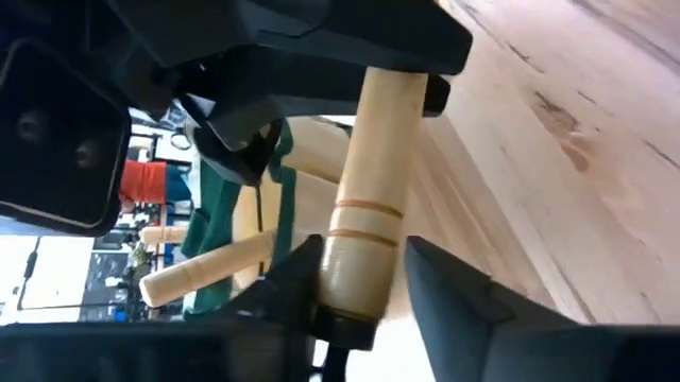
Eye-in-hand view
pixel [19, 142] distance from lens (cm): 10
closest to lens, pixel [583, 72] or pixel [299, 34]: pixel [299, 34]
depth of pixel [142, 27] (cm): 8
